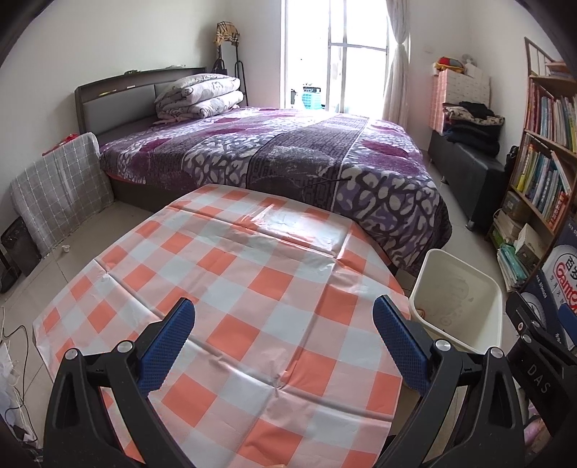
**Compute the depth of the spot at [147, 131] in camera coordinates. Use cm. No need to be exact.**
128 cm

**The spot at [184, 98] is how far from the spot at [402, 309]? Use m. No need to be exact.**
1.83 m

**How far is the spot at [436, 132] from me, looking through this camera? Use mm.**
1624 mm

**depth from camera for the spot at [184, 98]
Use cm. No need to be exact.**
133 cm

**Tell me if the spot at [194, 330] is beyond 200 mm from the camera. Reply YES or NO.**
YES

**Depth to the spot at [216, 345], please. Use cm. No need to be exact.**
26 cm

